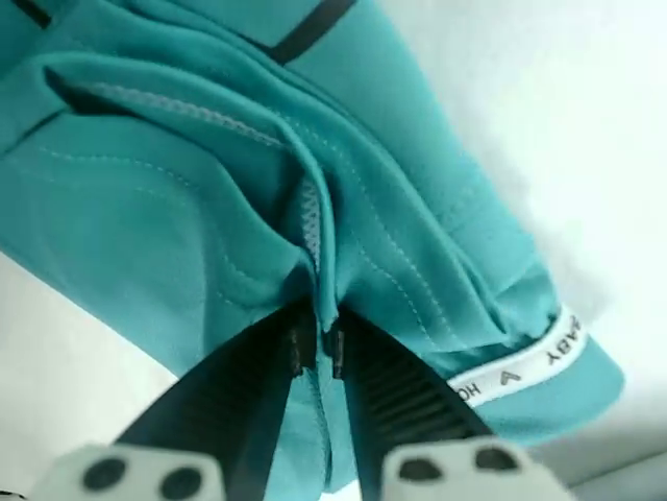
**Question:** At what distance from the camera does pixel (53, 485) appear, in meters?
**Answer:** 0.07 meters.

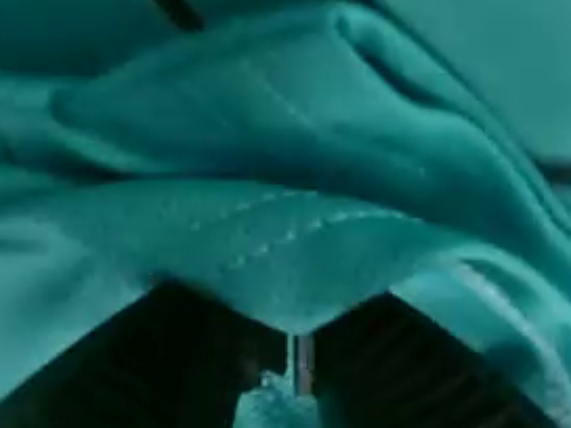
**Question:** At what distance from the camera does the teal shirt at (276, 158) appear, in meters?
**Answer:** 0.12 meters.

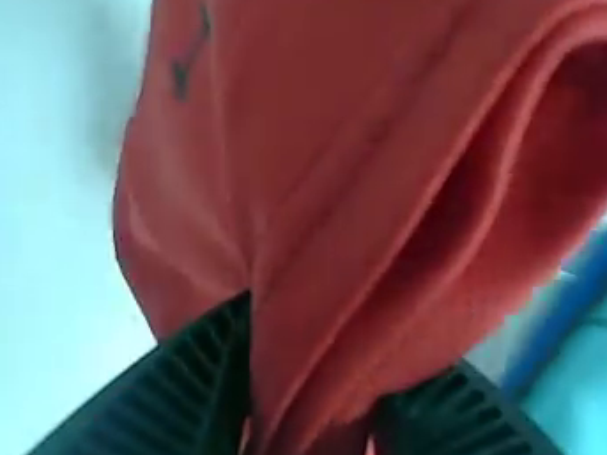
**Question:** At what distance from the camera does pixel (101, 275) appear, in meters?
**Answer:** 0.27 meters.

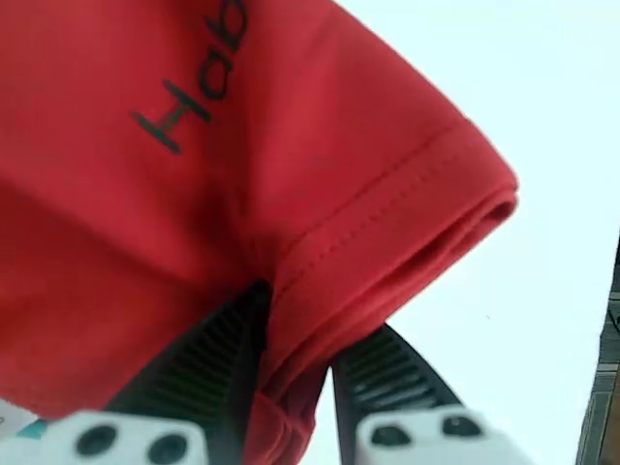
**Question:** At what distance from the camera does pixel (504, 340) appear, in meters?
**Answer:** 0.27 meters.

